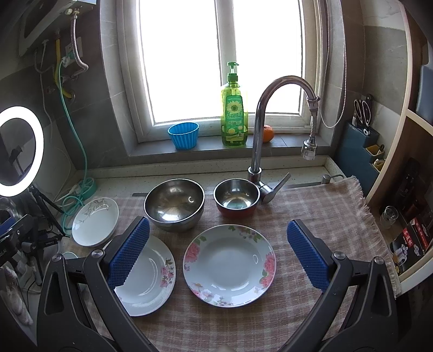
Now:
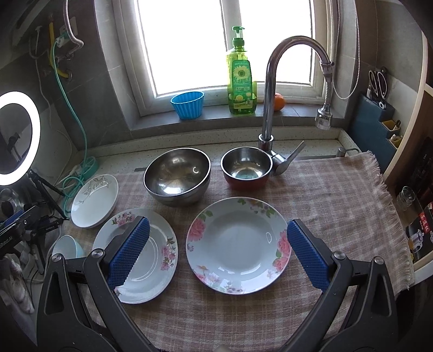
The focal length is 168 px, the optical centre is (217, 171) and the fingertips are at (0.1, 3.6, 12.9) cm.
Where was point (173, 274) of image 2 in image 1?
[171, 291]
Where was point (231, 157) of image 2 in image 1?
[222, 188]
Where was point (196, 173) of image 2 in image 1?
[192, 203]
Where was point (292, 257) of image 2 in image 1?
[277, 276]
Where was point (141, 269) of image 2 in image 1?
[142, 286]
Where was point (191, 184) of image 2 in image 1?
[187, 212]
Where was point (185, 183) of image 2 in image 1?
[181, 211]
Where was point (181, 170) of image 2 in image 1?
[178, 199]
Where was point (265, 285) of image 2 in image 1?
[253, 299]
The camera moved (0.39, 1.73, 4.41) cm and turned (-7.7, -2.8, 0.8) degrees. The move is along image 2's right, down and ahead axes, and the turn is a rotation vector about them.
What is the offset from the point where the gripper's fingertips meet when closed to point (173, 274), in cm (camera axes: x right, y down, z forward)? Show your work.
Same point in image 1: (171, 291)
Lens distortion: too large to triangulate
Depth by eye ≈ 22.8 cm
Right of the camera ≈ -7.1 cm
Down from the camera ≈ 16.8 cm
From the fingertips = (right, down, depth) - fingertips = (-7.1, 16.8, 22.8) - (0.1, 3.6, 12.9) = (-7.2, 13.2, 9.9) cm
Between the fingers? no
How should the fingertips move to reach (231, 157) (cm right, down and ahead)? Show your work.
Same point in image 1: (222, 188)
Lens distortion: small
Corrected for the turn = (222, 188) rotated by (7.7, 2.8, -0.8) degrees = (230, 165)
Disparity in y = 165 - 157 = 8 px, too small to triangulate
Depth by eye ≈ 38.6 cm
Right of the camera = (x - centre x) * depth / focal length = (231 - 217) * 38.6 / 168 = 3.2 cm
Down from the camera = (y - centre y) * depth / focal length = (157 - 171) * 38.6 / 168 = -3.2 cm
From the fingertips = (right, down, depth) - fingertips = (3.2, -3.2, 38.6) - (0.1, 3.6, 12.9) = (3.1, -6.8, 25.7) cm
Between the fingers? no
